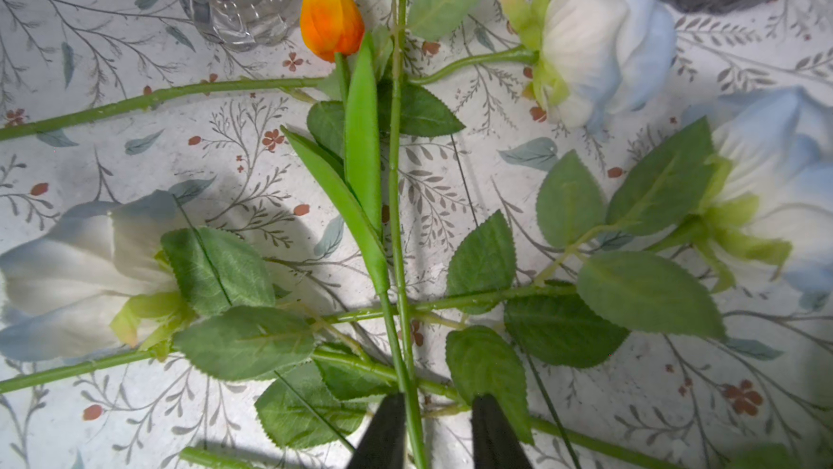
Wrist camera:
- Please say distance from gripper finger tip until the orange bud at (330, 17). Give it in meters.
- 0.18 m
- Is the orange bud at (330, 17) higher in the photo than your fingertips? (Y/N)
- Y
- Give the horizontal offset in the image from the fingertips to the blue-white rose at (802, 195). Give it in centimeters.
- 13 cm to the right
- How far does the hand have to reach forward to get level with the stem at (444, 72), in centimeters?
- 15 cm
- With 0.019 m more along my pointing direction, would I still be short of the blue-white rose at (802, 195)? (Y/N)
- Y
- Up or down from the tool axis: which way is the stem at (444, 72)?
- up
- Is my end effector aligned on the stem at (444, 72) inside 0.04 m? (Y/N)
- N
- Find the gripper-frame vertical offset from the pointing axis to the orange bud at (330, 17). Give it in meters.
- 0.11 m up
